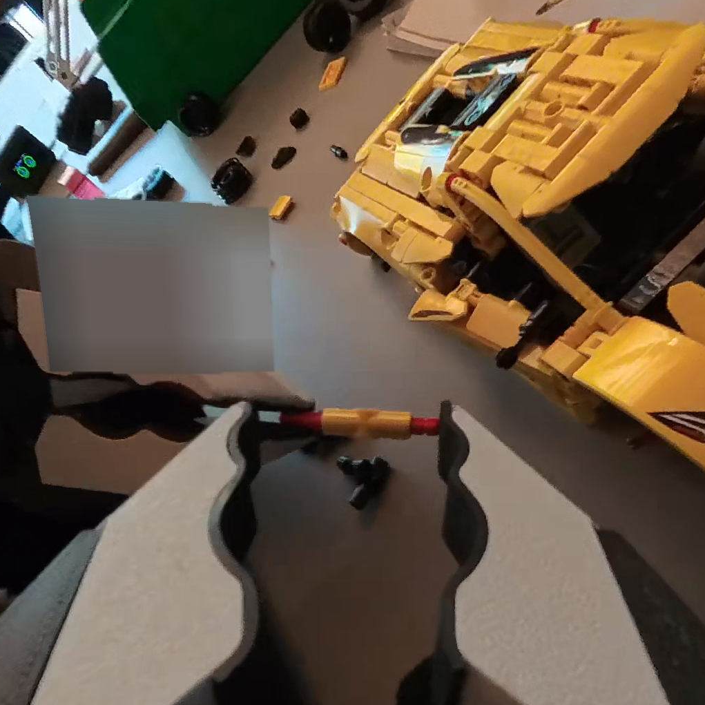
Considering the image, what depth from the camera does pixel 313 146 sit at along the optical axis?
0.436 meters

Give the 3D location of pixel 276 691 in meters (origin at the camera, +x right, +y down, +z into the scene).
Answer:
(-0.030, 0.135, 0.198)

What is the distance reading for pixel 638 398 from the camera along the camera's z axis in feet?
0.474

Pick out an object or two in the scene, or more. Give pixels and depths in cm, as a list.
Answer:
- yellow connector sleeve [364,422]: 14.9 cm
- yellow Lego car [698,271]: 16.2 cm

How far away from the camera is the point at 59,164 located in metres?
0.862

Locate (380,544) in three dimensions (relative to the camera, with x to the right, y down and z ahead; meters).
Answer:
(0.012, 0.082, 0.220)

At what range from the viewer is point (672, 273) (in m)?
0.166

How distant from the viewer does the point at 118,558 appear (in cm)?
8.2

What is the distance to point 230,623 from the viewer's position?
0.228ft

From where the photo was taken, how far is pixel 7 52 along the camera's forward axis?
10.227 ft

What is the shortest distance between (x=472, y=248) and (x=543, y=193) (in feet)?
0.205

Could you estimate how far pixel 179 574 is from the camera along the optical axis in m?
0.079
